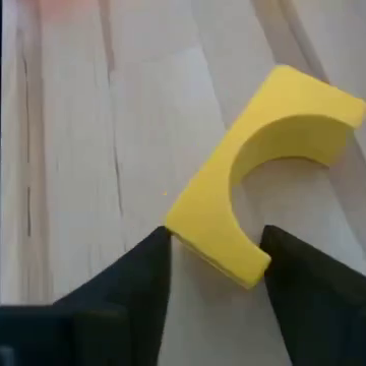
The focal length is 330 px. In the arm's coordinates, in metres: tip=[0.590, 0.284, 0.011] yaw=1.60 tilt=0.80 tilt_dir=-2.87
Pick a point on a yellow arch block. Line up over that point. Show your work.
Yellow arch block: pixel (226, 168)
Spot straight below the gripper: (218, 240)
Error right in the picture: about 0.007 m
Error up in the picture: about 0.012 m
Picture right, in the arm's axes = (cos(yaw), sin(yaw)) = (cos(1.60), sin(1.60)) = (-0.029, 1.000)
Picture up, in the arm's axes = (-sin(yaw), cos(yaw)) = (-1.000, -0.029)
Move = error right * picture right + error up * picture up = 0.007 * (-0.029, 1.000) + 0.012 * (-1.000, -0.029) = (-0.012, 0.007) m
Target = tip + move = (0.590, 0.284) + (-0.012, 0.007) = (0.578, 0.291) m
Distance to move = sqrt((-0.012)^2 + 0.007^2) = 0.014 m
Lined up before the move (within 0.02 m)? 0.014 < 0.02, so yes
